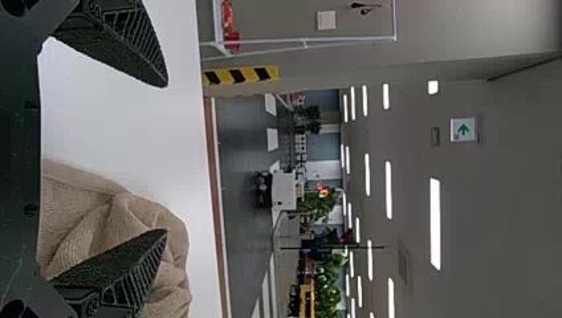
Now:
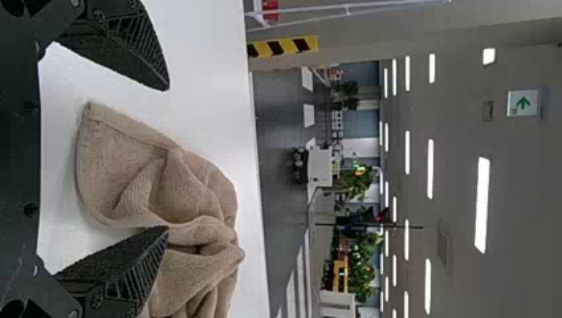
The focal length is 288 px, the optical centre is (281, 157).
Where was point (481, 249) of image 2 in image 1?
[437, 266]
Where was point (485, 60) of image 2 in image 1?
[430, 90]
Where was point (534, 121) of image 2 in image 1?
[474, 146]
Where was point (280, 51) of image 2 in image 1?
[241, 78]
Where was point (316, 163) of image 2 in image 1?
[279, 187]
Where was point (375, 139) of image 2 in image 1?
[337, 162]
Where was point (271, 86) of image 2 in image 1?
[234, 111]
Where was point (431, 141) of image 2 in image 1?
[388, 163]
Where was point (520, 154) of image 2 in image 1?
[464, 175]
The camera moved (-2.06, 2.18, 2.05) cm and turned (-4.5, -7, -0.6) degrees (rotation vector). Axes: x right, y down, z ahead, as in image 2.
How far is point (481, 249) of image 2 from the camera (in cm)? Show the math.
Match in image 1: (437, 266)
Lens distortion: small
Without the rotation = (437, 266) rotated by (4.5, 7, 0.6) degrees = (480, 250)
Shift in x = 480 − 481 = -1 px, too small to triangulate
Depth ≈ 369.6 cm
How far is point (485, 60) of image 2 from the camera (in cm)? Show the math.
Match in image 1: (430, 90)
Lens distortion: small
Without the rotation = (430, 90) rotated by (4.5, 7, 0.6) degrees = (483, 61)
Shift in x = 483 − 485 = -2 px, too small to triangulate
Depth ≈ 346.4 cm
